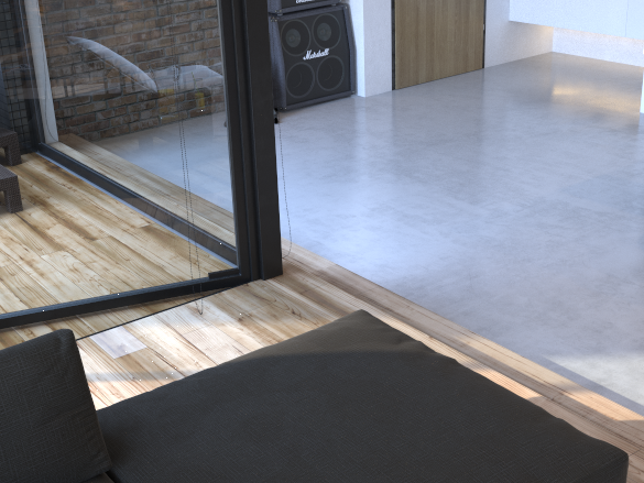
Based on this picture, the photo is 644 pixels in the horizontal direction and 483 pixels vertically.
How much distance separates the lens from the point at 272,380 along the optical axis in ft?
8.59

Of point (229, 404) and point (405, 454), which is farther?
point (229, 404)

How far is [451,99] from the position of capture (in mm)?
7417

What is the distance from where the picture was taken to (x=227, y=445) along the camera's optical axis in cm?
236

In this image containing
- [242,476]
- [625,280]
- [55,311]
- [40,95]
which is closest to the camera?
[242,476]

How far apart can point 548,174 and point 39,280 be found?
3.18 meters

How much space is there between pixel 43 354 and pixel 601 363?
2333mm

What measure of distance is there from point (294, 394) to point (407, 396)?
0.29m

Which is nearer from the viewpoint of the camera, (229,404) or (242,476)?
(242,476)

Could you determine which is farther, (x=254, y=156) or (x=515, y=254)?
(x=515, y=254)

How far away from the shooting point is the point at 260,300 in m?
3.92

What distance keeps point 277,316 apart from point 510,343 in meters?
0.94

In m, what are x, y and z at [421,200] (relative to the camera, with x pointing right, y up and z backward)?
(0.54, 0.23, -5.47)

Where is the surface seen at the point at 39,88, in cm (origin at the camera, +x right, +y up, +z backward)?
(-104, 57, -354)

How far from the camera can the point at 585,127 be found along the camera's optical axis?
260 inches

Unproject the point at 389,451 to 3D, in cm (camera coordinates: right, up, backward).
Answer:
(16, -49, -230)

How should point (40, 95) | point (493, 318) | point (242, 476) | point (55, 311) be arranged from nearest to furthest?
point (242, 476) → point (40, 95) → point (55, 311) → point (493, 318)

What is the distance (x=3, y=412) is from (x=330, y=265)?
2471mm

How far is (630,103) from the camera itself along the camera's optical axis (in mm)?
7084

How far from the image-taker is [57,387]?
7.19 ft

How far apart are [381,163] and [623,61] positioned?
312 cm

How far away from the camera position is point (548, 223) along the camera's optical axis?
5090mm

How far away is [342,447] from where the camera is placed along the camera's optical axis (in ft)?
7.63
